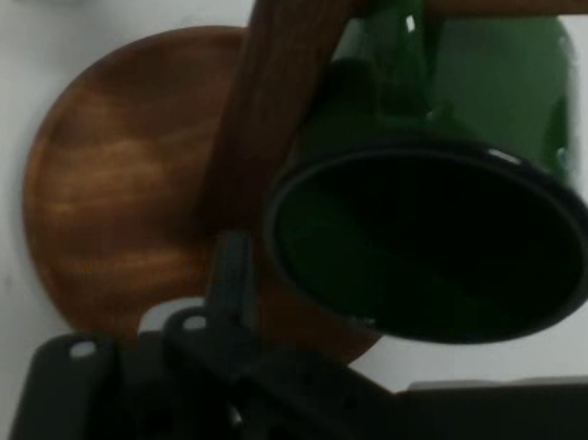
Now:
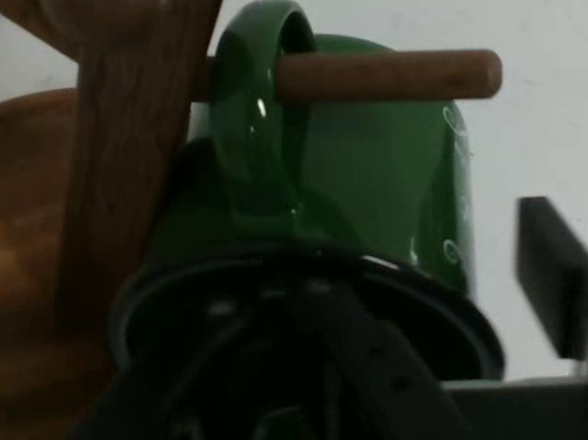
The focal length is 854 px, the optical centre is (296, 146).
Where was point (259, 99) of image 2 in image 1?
[409, 16]
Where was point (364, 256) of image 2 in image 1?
[491, 151]
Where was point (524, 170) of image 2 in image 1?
out of view
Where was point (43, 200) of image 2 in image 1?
[184, 123]
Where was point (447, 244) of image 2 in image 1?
[560, 151]
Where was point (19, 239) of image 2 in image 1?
[165, 155]
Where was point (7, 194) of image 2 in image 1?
[155, 116]
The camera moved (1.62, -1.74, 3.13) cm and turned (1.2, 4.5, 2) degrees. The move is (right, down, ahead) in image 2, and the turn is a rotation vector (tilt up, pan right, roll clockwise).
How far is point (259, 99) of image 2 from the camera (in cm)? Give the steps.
In image 1: (409, 16)
Lens distortion: small
With the camera's turn undone = (409, 16) rotated by (-1.2, -4.5, -2) degrees = (337, 32)
Parallax in x = 337 - 259 = 78 px
Pixels from centre = 337 - 296 = 41 px
Depth = (focal length * move right - pixels from centre * move ahead) / parallax = (854 * 1.62 - 41 * 3.13) / 78 = (1383.48 - 128.33) / 78 = 1255.15 / 78 = 16.1 cm
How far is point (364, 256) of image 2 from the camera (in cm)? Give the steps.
In image 1: (491, 151)
Lens distortion: small
With the camera's turn undone = (491, 151) rotated by (-1.2, -4.5, -2) degrees = (422, 163)
Parallax in y = 163 - 256 = -93 px
Pixels from centre = 163 - 146 = 17 px
Depth = (focal length * move down - pixels from centre * move ahead) / parallax = (854 * (-1.74) - 17 * 3.13) / (-93) = (-1485.96 - 53.21) / (-93) = -1539.17 / (-93) = 16.6 cm
